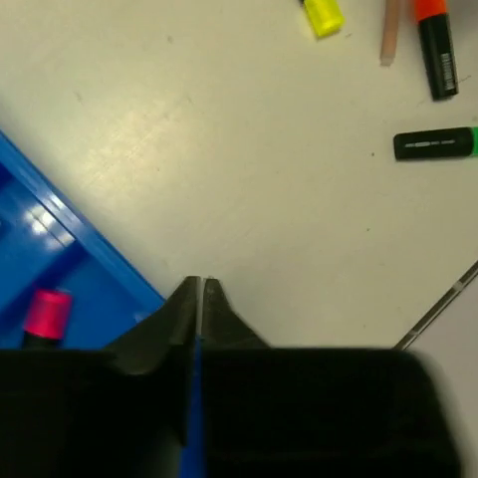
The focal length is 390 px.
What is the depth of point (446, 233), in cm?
37.4
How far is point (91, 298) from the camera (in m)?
0.31
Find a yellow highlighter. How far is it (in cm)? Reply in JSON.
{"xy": [324, 24], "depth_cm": 33.4}
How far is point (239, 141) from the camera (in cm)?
33.5
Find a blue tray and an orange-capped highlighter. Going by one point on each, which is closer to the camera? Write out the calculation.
Blue tray: pixel (47, 248), depth ≈ 30.4 cm
Orange-capped highlighter: pixel (436, 59), depth ≈ 35.5 cm
Compare the depths: 30.4 < 35.5
Closer to the camera: blue tray
